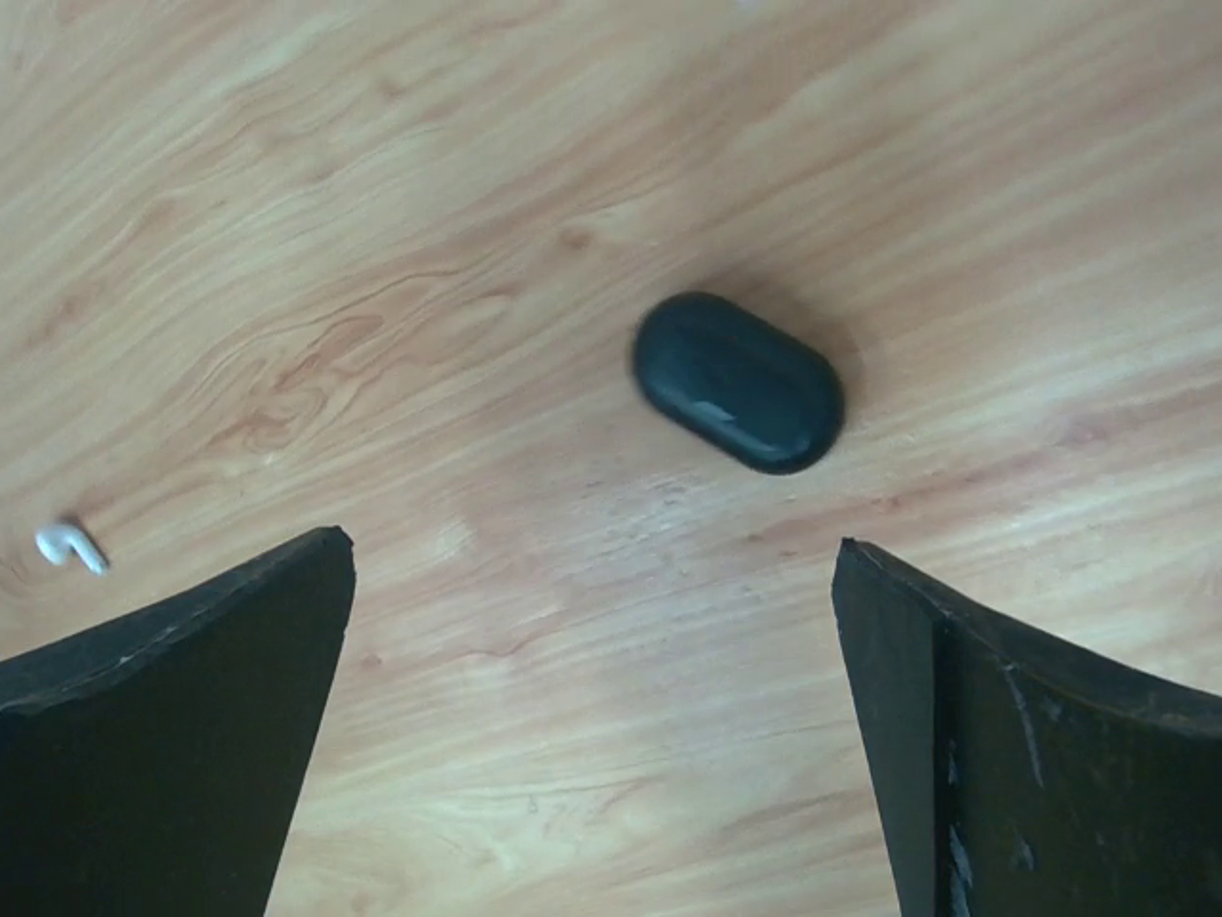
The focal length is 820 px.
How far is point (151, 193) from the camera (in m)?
0.31
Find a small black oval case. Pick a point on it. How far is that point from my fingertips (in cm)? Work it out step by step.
Where the fingertips would meet: at (588, 553), depth ~ 14.9 cm
Small black oval case: at (734, 377), depth ~ 23.5 cm
Forward = object depth - fingertip depth = 23.5 - 14.9 = 8.6 cm
Right of the fingertips ~ 3.8 cm
Down from the fingertips ~ -4.0 cm
Straight-line distance = sqrt(forward**2 + right**2 + down**2) = sqrt(8.6**2 + 3.8**2 + (-4.0)**2) = 10.2 cm
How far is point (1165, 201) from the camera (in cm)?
21.3
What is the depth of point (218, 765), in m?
0.10
